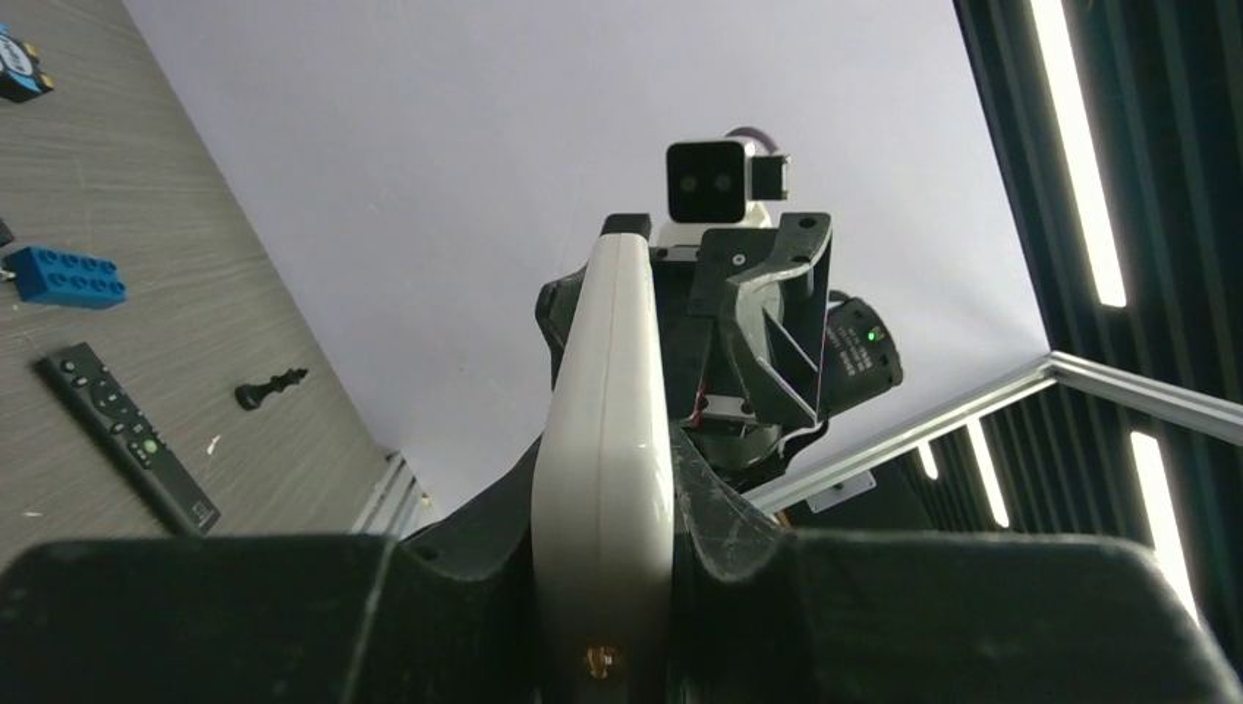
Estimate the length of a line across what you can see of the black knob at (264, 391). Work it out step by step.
True size ≈ 6.2 cm
Opposite edges: (236, 401), (303, 379)
Size in pixels = √((303 - 236)² + (401 - 379)²) = 71 px
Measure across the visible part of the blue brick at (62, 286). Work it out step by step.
True size ≈ 3.6 cm
Opposite edges: (60, 306), (66, 252)
Size in pixels = √((66 - 60)² + (306 - 252)²) = 54 px
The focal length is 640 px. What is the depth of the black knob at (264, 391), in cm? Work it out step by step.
Distance from the camera = focal length · true size / size in pixels = 640 · 6.2 / 71 = 55.9 cm
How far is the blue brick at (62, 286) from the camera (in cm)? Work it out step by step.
Distance from the camera = focal length · true size / size in pixels = 640 · 3.6 / 54 = 42.7 cm
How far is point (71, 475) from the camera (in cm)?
38.0
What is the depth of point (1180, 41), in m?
1.696
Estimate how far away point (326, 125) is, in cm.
75.6
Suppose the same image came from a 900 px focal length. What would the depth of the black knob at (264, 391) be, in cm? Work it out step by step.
Distance from the camera = focal length · true size / size in pixels = 900 · 6.2 / 71 = 78.6 cm
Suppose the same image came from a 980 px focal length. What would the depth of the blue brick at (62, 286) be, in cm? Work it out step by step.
Distance from the camera = focal length · true size / size in pixels = 980 · 3.6 / 54 = 65.3 cm
